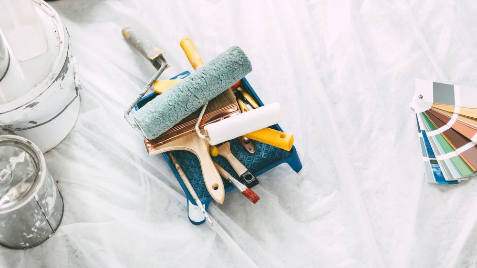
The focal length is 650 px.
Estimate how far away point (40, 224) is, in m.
1.241
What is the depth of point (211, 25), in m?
1.492
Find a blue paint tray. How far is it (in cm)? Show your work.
Location: (246, 158)
Opposite edges: (172, 170), (295, 148)
Apparent span = sqrt((295 - 172)^2 + (170 - 148)^2) = 125 px
Physical span: about 24.9 cm
Depth = focal length * physical span / apparent span = 650 * 24.9 / 125 = 129.5 cm
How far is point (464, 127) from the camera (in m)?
1.353
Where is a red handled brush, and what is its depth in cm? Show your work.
Location: (238, 184)
Opposite edges: (213, 164), (257, 201)
Apparent span = sqrt((257 - 213)^2 + (201 - 164)^2) = 57 px
Physical span: about 10.8 cm
Depth = focal length * physical span / apparent span = 650 * 10.8 / 57 = 123.2 cm
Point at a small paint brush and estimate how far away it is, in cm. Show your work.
Location: (189, 187)
Opposite edges: (168, 151), (212, 225)
Apparent span = sqrt((212 - 168)^2 + (225 - 151)^2) = 86 px
Physical span: about 16.7 cm
Depth = focal length * physical span / apparent span = 650 * 16.7 / 86 = 126.2 cm
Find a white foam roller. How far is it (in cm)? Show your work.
Location: (243, 123)
Opposite edges: (208, 135), (281, 110)
Apparent span = sqrt((281 - 208)^2 + (135 - 110)^2) = 77 px
Physical span: about 14.5 cm
Depth = focal length * physical span / apparent span = 650 * 14.5 / 77 = 122.4 cm
